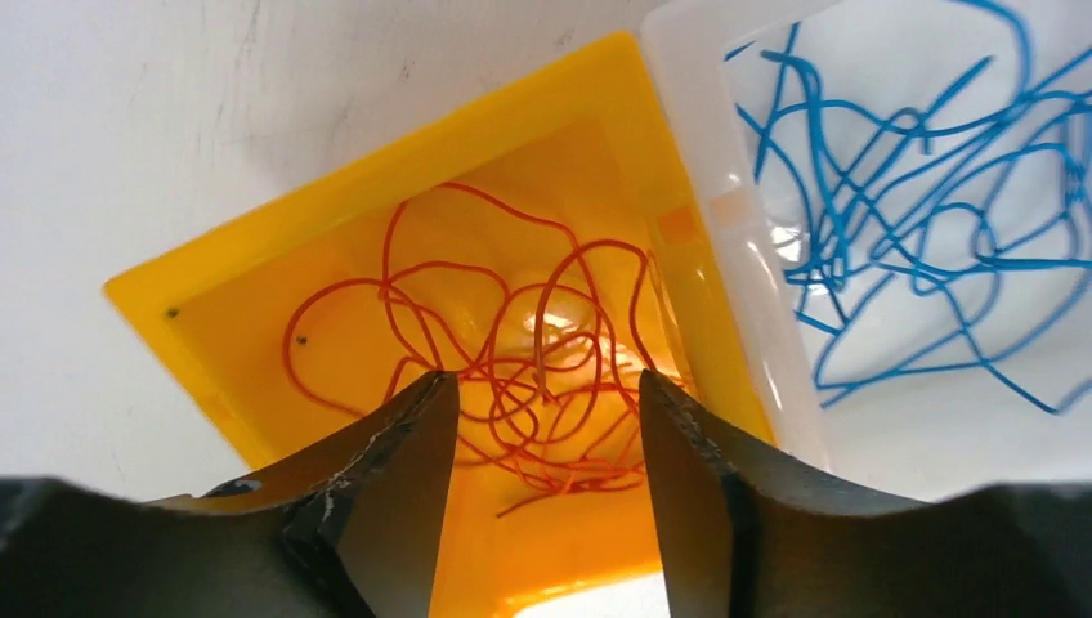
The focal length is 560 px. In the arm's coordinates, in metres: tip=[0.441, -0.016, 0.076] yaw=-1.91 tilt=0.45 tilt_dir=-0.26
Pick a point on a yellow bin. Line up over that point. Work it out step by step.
Yellow bin: at (258, 258)
Going straight down, the gripper lands at: (556, 307)
Error right in the picture ≈ -0.059 m
Error up in the picture ≈ 0.041 m
Picture right, in the arm's axes = (cos(yaw), sin(yaw)) = (cos(-1.91), sin(-1.91)) = (-0.333, -0.943)
Picture up, in the arm's axes = (-sin(yaw), cos(yaw)) = (0.943, -0.333)
Move = error right · picture right + error up · picture up = -0.059 · (-0.333, -0.943) + 0.041 · (0.943, -0.333) = (0.058, 0.042) m
Goal = tip + move = (0.441, -0.016) + (0.058, 0.042) = (0.499, 0.026) m
Distance to move = √(0.058² + 0.042²) = 0.072 m
Lined up before the move (within 0.02 m)? 0.072 ≥ 0.02, so no
